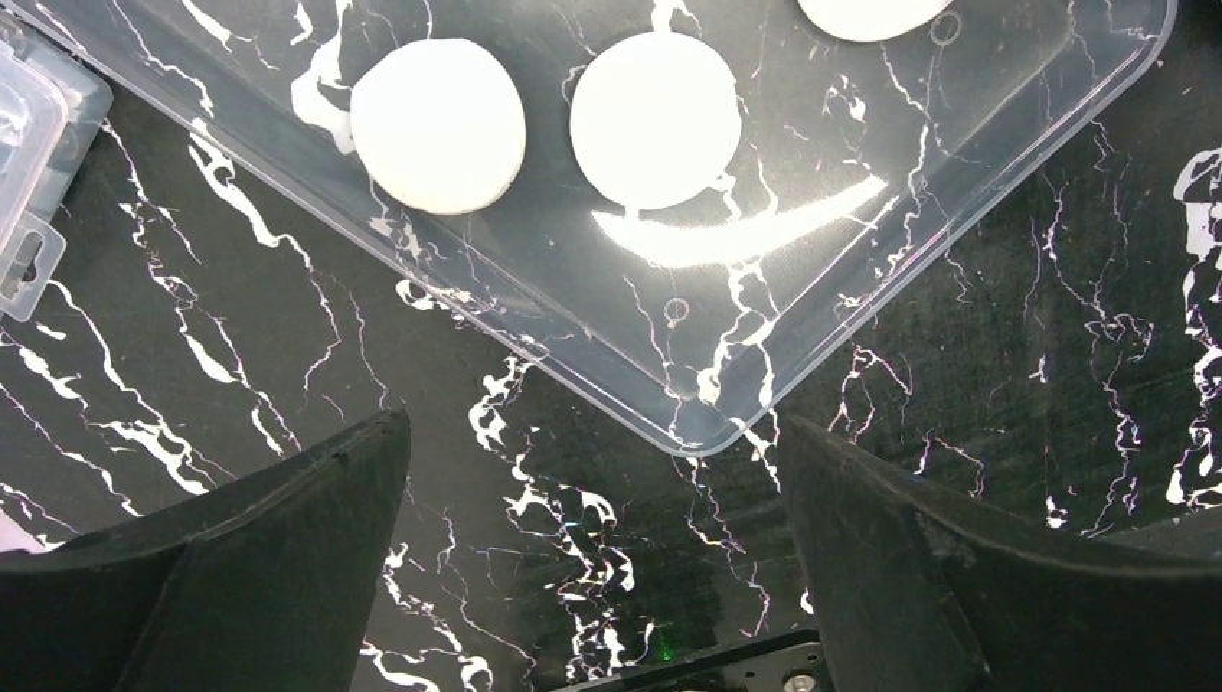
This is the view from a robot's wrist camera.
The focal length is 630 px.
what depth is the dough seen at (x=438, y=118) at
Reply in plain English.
Looks like 8.6 in.
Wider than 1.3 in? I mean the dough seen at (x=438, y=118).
Yes.
